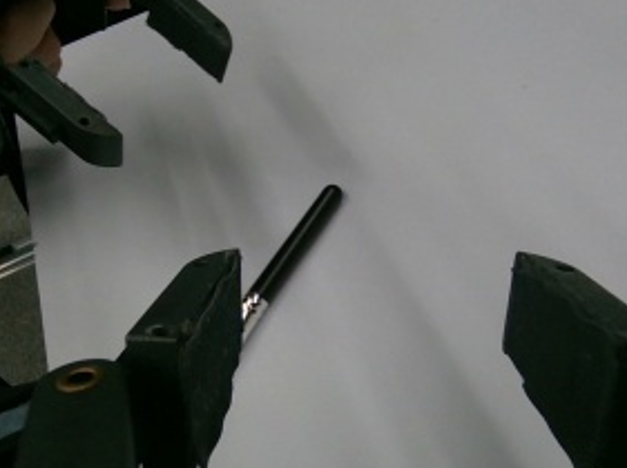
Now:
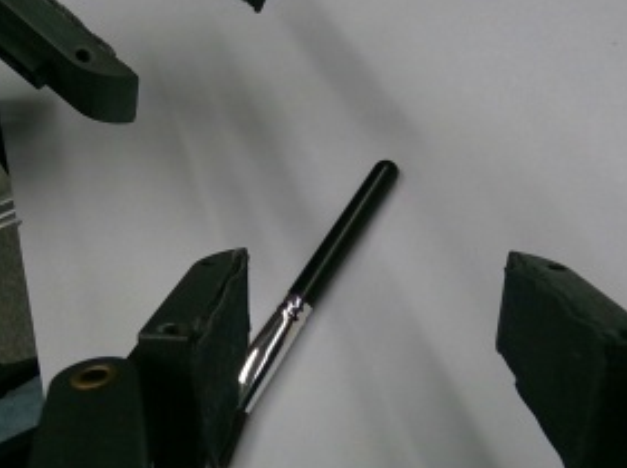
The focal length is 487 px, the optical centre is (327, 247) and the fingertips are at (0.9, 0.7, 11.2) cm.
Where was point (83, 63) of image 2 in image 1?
[84, 126]
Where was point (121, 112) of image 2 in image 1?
[112, 159]
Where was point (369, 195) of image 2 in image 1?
[317, 212]
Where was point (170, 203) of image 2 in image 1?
[159, 229]
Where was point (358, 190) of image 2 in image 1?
[308, 209]
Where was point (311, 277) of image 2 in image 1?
[267, 278]
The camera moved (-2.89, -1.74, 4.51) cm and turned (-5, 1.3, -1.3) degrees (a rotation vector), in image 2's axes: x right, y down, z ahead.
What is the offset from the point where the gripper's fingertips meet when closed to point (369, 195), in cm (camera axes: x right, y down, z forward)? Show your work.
Match in image 1: (317, 212)
Lens distortion: small
With the camera's turn undone = (317, 212) rotated by (5, -1.3, 1.3) degrees = (307, 169)
Parallax in x = 307 - 369 = -62 px
Pixels from centre = 307 - 327 = -20 px
Depth = (focal length · move right - pixels from centre · move ahead) / parallax = (487 · (-2.89) - (-20) · 4.51) / (-62) = (-1407.43 - (-90.2)) / (-62) = -1317.23 / (-62) = 21.2 cm
Right of the camera = (x - centre x) · depth / focal length = (369 - 327) · 21.2 / 487 = 1.8 cm
Down from the camera = (y - centre y) · depth / focal length = (195 - 247) · 21.2 / 487 = -2.3 cm
From the fingertips = (right, down, depth) - fingertips = (1.8, -2.3, 21.2) - (0.9, 0.7, 11.2) = (0.9, -3.0, 10.0) cm
Between the fingers? no
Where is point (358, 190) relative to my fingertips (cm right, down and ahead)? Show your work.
Match in image 1: (308, 209)
Lens distortion: small
With the camera's turn undone = (308, 209) rotated by (5, -1.3, 1.3) degrees = (298, 165)
Parallax in x = 298 - 358 = -60 px
Pixels from centre = 298 - 327 = -29 px
Depth = (focal length · move right - pixels from centre · move ahead) / parallax = (487 · (-2.89) - (-29) · 4.51) / (-60) = (-1407.43 - (-130.79)) / (-60) = -1276.64 / (-60) = 21.3 cm
Right of the camera = (x - centre x) · depth / focal length = (358 - 327) · 21.3 / 487 = 1.4 cm
Down from the camera = (y - centre y) · depth / focal length = (190 - 247) · 21.3 / 487 = -2.5 cm
From the fingertips = (right, down, depth) - fingertips = (1.4, -2.5, 21.3) - (0.9, 0.7, 11.2) = (0.5, -3.2, 10.1) cm
Between the fingers? no
